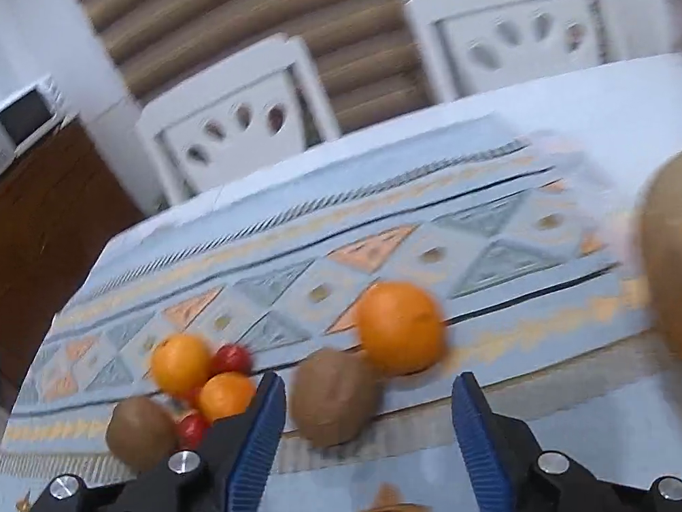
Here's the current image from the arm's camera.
Would the small red tomato @ <230, 359> be right of centre in a horizontally flipped copy of this image? Format: JSON
=> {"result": "yes"}
If a robot asked for the rightmost of the big orange @ <400, 322> and the small red tomato @ <230, 359> picked the big orange @ <400, 322>, did it make a mistake? Format: JSON
=> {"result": "no"}
